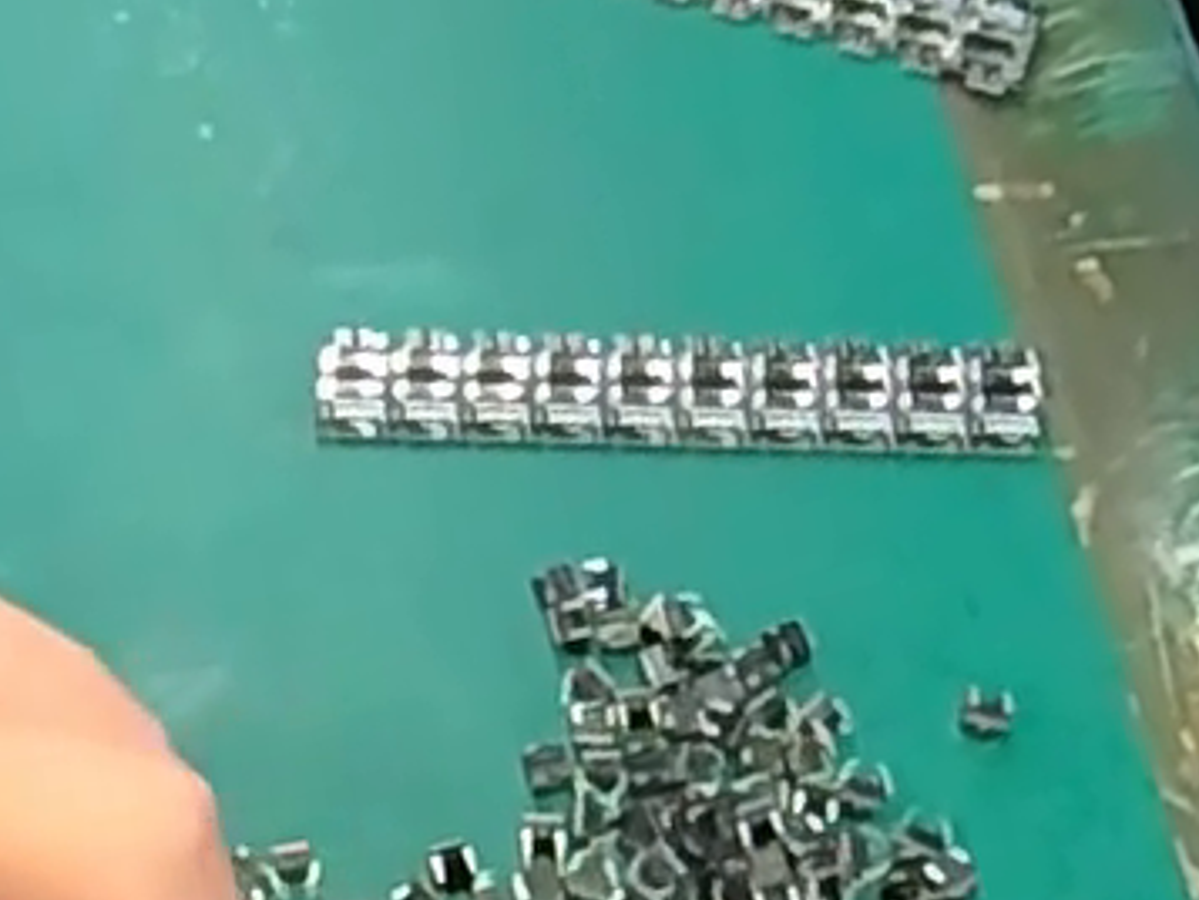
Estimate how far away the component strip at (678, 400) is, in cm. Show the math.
Endpoints: (313, 386), (1044, 400)
Physical size ~ 11.3 cm
Size in the image = sqrt((1044 - 313)**2 + (400 - 386)**2) = 731 px
Focal length ~ 2020 px
Distance from the camera = focal length * physical size / size in the image = 2020 * 11.3 / 731 = 31.2 cm
